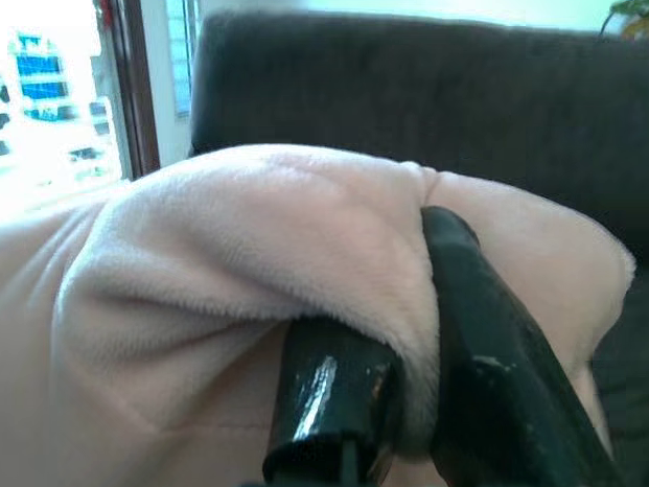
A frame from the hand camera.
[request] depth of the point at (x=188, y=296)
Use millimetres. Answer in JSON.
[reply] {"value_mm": 62}
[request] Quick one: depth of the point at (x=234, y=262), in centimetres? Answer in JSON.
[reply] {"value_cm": 6.0}
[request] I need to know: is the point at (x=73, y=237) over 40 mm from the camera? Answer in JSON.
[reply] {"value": true}
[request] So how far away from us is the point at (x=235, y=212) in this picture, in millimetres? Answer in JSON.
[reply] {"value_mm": 62}
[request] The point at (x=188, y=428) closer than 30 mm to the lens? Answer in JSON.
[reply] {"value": false}
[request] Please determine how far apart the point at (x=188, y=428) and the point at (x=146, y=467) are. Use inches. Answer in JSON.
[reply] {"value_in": 0.4}
